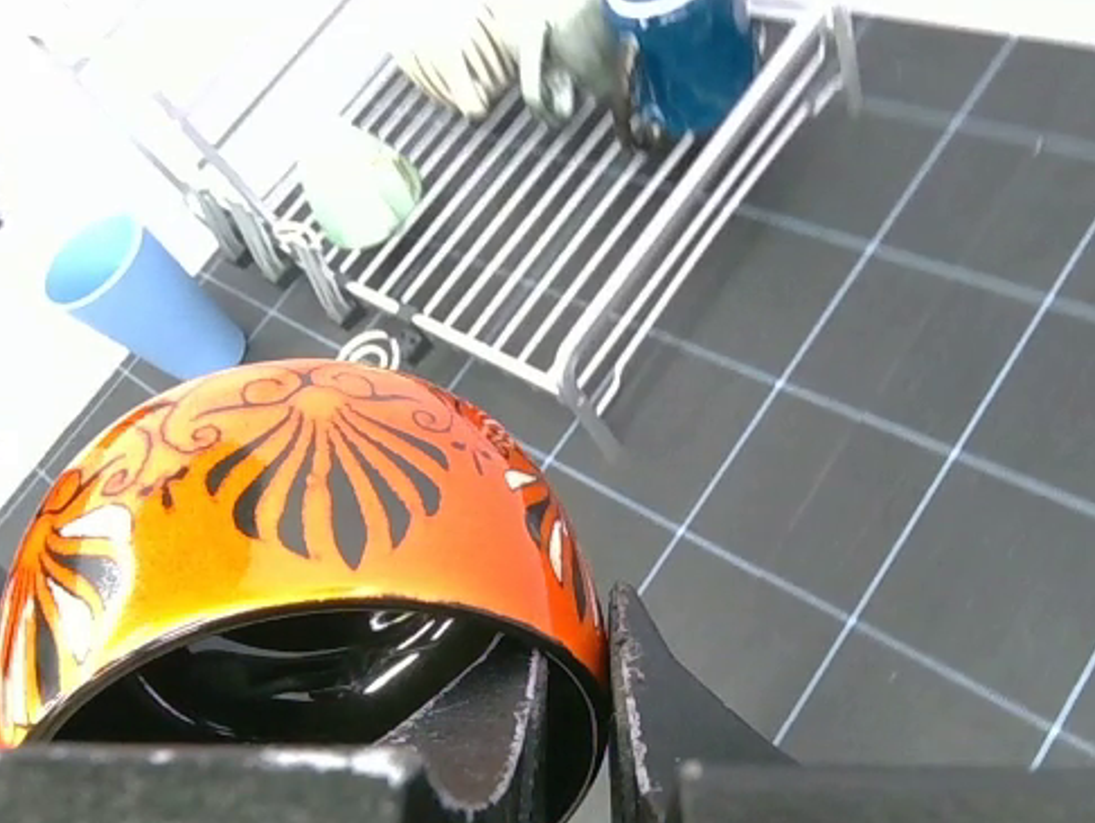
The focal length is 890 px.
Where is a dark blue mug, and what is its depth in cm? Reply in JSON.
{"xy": [681, 25], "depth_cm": 51.5}
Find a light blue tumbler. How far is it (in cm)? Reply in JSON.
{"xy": [111, 273], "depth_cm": 64.8}
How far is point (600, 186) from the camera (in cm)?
64.4
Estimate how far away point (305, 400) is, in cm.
11.1
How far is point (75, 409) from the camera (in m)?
0.758
